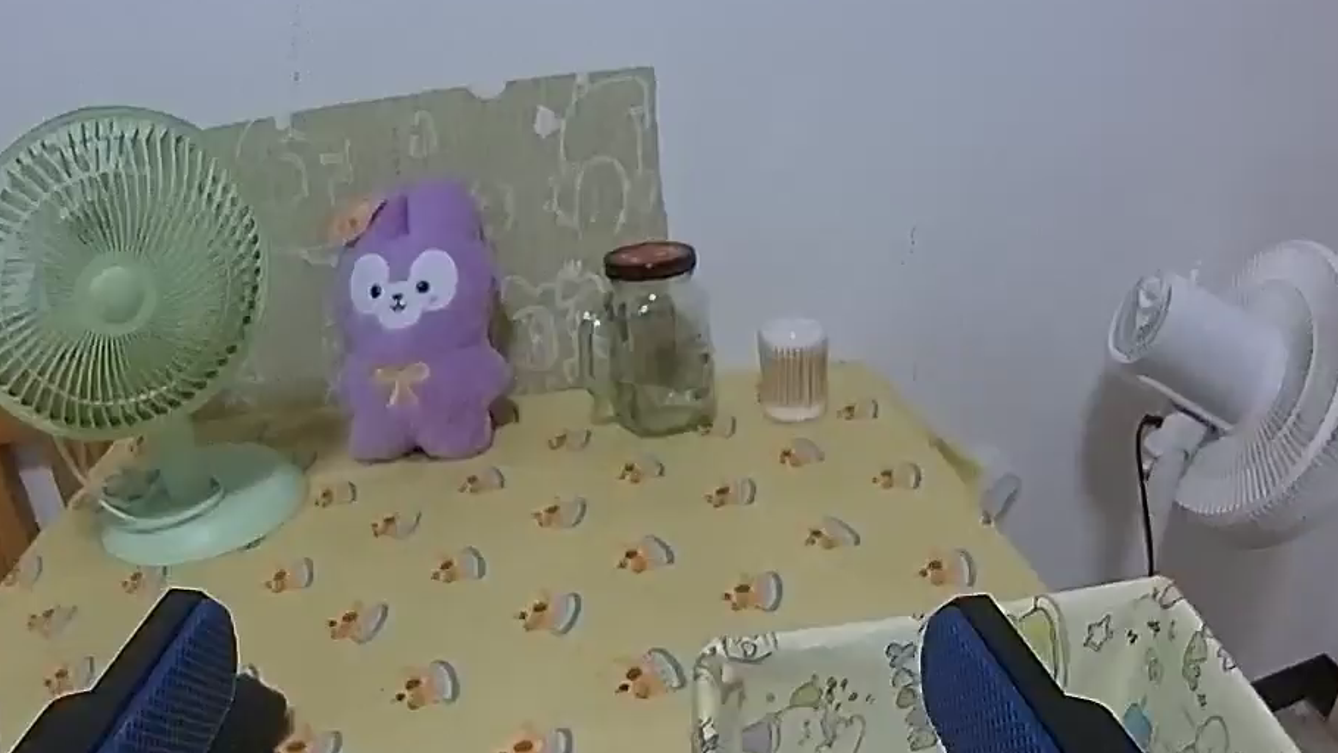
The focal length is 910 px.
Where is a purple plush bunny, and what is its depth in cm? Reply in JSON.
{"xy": [424, 377], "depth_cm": 69.3}
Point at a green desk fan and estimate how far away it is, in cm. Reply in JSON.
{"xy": [106, 258], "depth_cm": 48.6}
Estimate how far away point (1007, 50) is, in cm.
72.1
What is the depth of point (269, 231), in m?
0.77
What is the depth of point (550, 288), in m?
0.79
